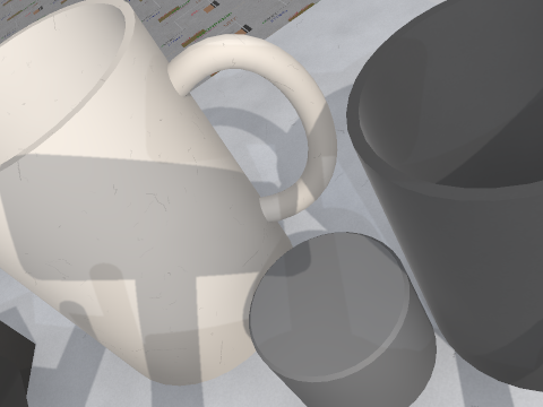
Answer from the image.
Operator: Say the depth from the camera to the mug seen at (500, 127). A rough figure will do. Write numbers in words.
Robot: One hundred seventy-five millimetres.
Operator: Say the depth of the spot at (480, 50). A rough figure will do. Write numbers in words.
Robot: One hundred fifty-six millimetres.
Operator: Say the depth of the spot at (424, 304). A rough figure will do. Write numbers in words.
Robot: One hundred ninety-three millimetres.
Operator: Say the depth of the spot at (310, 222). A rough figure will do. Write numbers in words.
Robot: Two hundred thirty-eight millimetres.
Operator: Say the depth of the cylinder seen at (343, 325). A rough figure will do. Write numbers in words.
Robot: One hundred sixty millimetres.
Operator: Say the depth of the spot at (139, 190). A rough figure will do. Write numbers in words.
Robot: One hundred fifty-five millimetres.
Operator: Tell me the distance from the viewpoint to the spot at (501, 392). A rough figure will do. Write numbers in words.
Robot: One hundred sixty-five millimetres.
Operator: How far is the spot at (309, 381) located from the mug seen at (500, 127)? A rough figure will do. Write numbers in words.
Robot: Ninety-four millimetres.
